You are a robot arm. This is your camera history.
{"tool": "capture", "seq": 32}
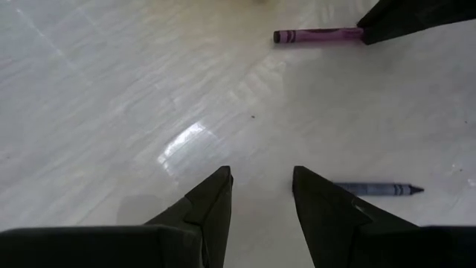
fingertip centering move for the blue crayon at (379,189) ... right: 8.3 cm, down: 3.3 cm
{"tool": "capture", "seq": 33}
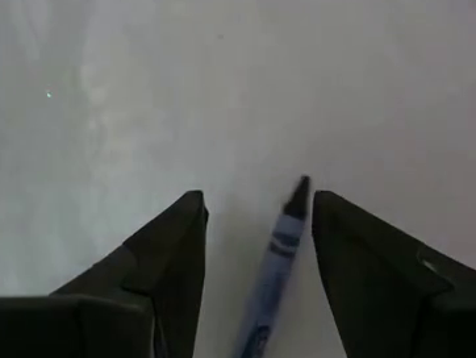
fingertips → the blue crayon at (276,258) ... 3.0 cm
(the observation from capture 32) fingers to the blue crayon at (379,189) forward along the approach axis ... 4.2 cm
